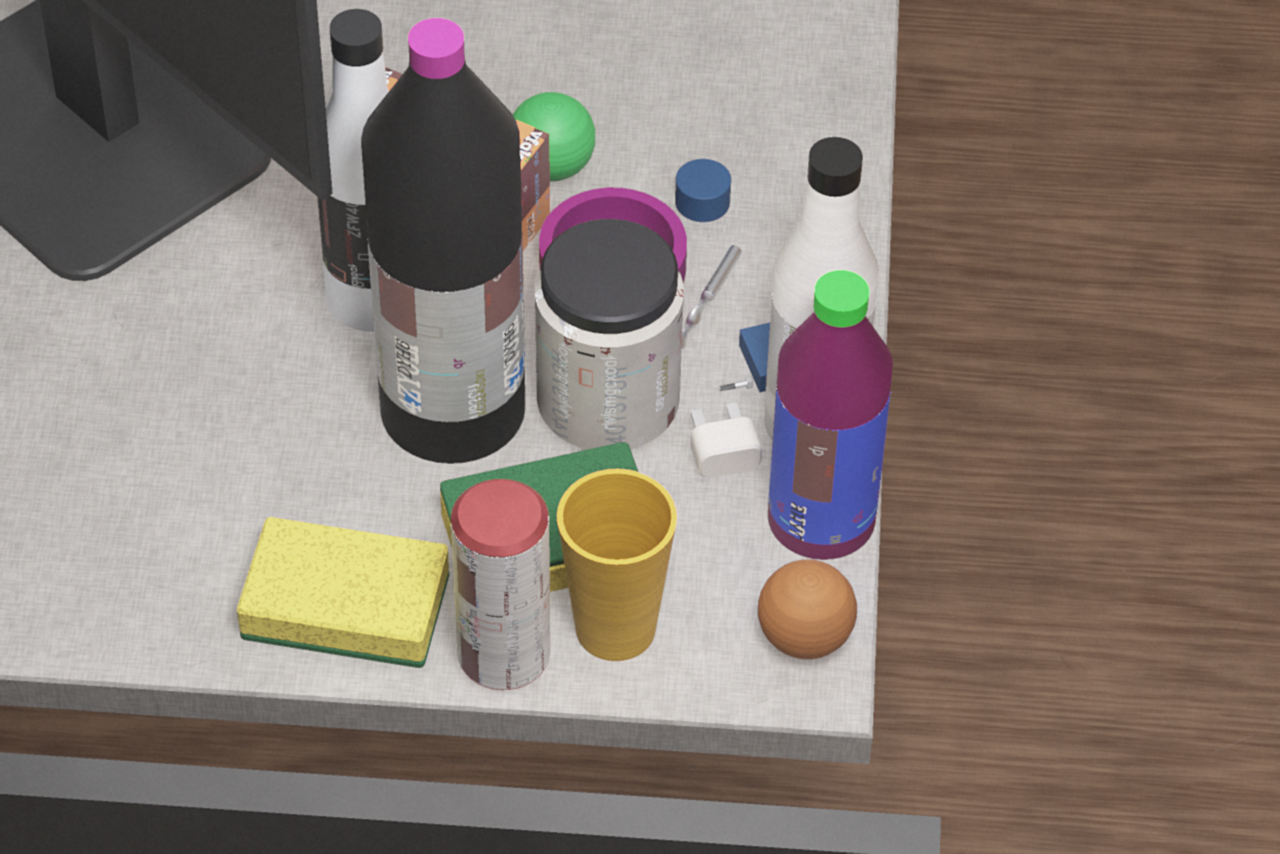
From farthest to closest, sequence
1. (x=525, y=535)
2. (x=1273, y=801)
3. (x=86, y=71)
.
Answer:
(x=1273, y=801) → (x=86, y=71) → (x=525, y=535)

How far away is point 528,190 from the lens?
2119 mm

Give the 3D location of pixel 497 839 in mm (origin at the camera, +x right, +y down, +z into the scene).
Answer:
(-58, 169, 1407)

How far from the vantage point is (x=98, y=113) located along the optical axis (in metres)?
2.18

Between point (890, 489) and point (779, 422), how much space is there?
91.6 centimetres

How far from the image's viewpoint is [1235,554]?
2.81 m

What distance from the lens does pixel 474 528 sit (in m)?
1.85

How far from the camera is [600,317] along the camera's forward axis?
195.9 centimetres

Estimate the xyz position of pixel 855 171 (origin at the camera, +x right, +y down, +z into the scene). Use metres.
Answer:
(0.118, -0.140, 1.886)

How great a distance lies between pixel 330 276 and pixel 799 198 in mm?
310

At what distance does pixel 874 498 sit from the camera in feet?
6.51

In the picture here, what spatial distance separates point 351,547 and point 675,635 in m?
0.19

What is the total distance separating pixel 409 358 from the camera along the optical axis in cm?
197.9

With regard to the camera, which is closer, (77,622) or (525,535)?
(525,535)

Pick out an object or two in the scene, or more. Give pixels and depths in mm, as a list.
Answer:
- bottle [445,255]: 1902 mm

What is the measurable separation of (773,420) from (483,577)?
10.38 inches

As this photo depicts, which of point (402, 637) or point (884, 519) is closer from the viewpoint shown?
point (402, 637)

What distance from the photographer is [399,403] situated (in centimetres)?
201.9
